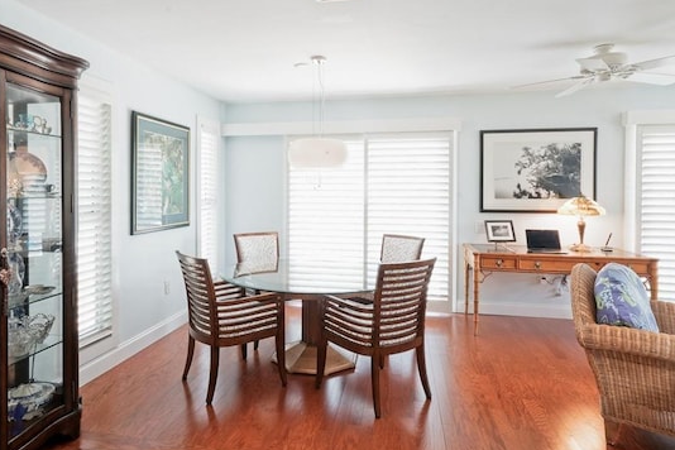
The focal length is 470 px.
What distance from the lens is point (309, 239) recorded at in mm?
5254

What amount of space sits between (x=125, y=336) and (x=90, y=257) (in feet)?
2.45

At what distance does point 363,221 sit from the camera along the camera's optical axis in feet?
16.8

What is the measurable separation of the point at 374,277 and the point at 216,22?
196 cm

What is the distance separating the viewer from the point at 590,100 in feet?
15.5

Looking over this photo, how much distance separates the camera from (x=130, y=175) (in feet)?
11.5

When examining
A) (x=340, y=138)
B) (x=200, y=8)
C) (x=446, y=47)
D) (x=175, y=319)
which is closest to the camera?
(x=200, y=8)

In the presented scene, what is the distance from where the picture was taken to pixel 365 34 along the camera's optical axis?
118 inches

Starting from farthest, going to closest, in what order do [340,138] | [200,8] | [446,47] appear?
[340,138] → [446,47] → [200,8]

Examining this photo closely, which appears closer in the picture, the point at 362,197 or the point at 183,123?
the point at 183,123

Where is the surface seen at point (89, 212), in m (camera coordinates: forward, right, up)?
(3.10, -1.68, 0.08)

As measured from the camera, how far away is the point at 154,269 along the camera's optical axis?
3886 mm

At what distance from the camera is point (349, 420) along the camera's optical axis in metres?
2.67

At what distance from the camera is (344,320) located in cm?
294

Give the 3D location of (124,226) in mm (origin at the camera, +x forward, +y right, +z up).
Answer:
(3444, -1589, -14)

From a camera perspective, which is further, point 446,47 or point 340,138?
point 340,138

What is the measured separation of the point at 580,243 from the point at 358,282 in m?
2.46

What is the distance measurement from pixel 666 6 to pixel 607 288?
5.15 feet

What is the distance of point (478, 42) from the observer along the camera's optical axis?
3.22 metres

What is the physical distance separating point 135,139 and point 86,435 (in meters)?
2.07

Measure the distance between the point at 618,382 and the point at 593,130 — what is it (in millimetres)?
3090

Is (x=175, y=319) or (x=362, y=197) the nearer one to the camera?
(x=175, y=319)

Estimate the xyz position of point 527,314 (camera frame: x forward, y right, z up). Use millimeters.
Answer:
(4924, 1922, -903)
